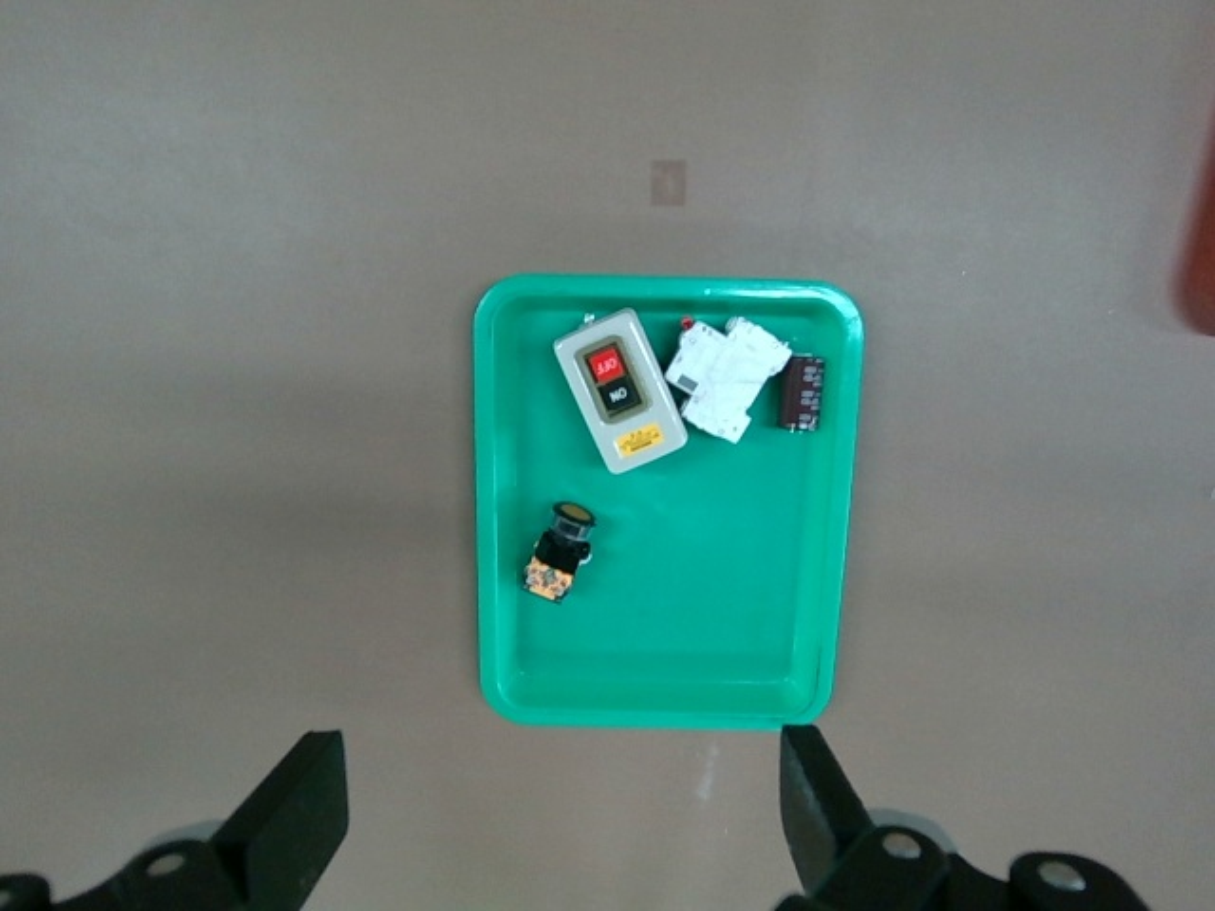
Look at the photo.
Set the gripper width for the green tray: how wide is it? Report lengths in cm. 26.4
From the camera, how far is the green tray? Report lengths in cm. 56.7
